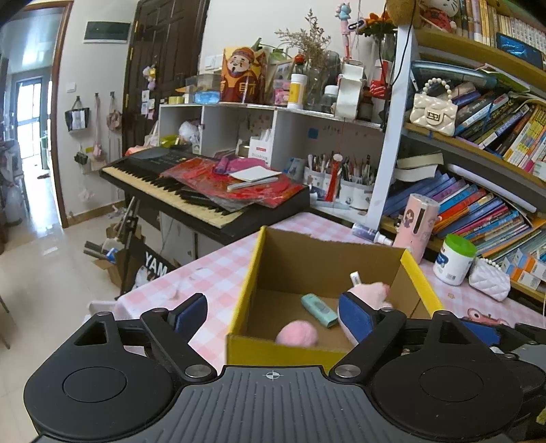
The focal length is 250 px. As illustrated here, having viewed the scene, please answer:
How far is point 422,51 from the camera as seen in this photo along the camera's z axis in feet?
1.735

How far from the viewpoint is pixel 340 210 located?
0.837 metres

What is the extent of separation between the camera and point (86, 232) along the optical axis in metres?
1.838

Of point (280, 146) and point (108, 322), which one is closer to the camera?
point (108, 322)

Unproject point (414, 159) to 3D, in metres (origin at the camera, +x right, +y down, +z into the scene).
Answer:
(0.389, -0.210, 0.608)

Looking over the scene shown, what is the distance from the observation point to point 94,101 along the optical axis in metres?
1.640

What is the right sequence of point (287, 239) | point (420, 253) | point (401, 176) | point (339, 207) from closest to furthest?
point (287, 239)
point (420, 253)
point (401, 176)
point (339, 207)

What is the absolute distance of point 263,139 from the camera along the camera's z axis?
0.951 metres

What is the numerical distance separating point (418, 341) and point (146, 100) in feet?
7.316

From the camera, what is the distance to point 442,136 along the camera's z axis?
1.656ft

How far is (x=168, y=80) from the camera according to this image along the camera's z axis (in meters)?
1.445

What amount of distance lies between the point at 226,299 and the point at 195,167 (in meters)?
0.606

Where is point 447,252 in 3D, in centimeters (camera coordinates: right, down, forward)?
(40.6, 4.1, 49.7)

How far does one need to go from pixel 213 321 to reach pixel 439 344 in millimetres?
334

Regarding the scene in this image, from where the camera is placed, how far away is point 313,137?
39.80 inches

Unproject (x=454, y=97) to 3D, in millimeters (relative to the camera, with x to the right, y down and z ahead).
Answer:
(475, -363, 474)

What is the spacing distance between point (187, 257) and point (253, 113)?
82.9cm

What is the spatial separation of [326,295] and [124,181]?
2.827ft

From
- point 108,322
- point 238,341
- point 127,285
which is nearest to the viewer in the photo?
point 108,322

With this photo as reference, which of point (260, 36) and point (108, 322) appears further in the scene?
point (260, 36)

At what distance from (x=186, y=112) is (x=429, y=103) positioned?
4.058ft

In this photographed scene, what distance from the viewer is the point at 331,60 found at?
0.723 meters

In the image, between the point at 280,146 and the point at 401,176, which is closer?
the point at 401,176
